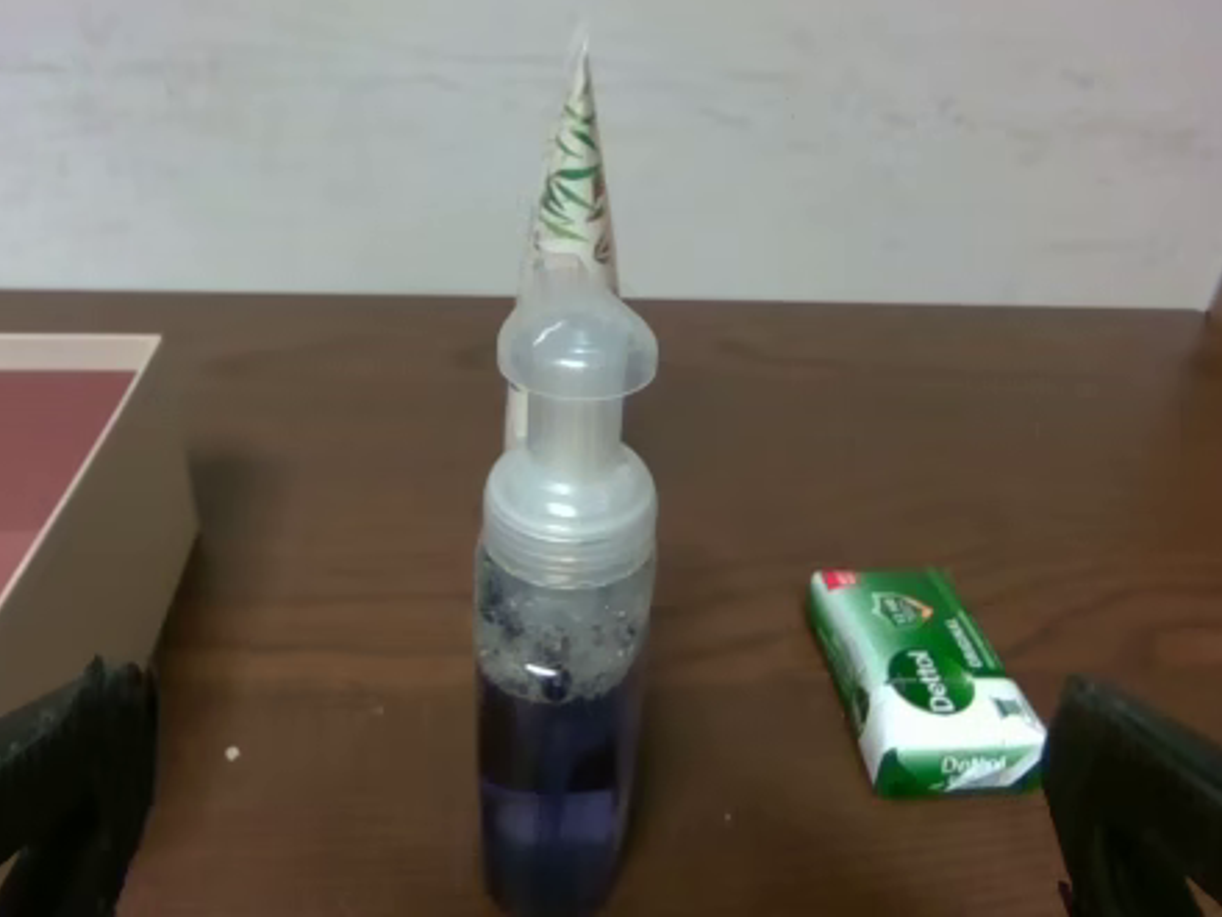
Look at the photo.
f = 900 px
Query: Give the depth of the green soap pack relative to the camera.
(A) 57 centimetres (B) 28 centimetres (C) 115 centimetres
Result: (B)
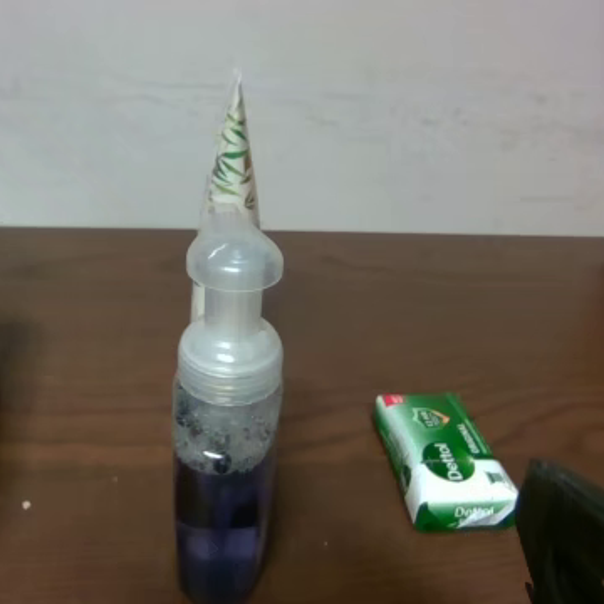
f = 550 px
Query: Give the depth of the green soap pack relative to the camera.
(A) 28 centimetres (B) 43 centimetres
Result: (A)
